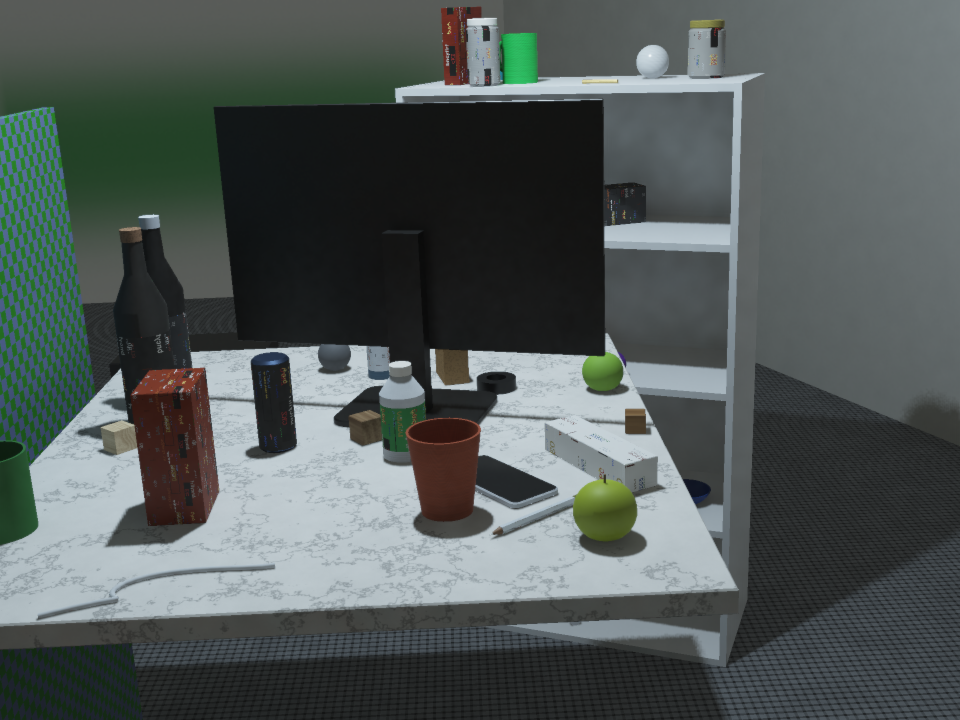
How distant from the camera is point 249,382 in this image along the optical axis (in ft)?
6.206

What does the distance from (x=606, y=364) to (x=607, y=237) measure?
1.987 ft

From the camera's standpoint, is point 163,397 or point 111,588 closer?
point 111,588

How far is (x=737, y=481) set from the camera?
2.397 metres

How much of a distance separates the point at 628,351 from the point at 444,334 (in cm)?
98.4

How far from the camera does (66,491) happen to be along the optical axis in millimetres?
1472

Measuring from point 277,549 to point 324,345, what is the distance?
672mm

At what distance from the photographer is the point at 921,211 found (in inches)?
140.85

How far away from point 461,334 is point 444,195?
8.07 inches

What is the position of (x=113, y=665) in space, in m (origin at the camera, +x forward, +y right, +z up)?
(2.147, -0.698, -0.582)

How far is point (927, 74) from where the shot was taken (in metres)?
3.470

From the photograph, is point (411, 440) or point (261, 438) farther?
point (261, 438)

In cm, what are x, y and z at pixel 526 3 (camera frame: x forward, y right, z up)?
(584.2, 24.1, 184.7)

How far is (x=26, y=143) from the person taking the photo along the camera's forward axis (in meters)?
1.828

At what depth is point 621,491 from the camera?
1.252 meters

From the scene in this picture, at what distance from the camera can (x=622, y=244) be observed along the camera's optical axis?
2.247 m

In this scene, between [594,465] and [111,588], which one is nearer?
[111,588]
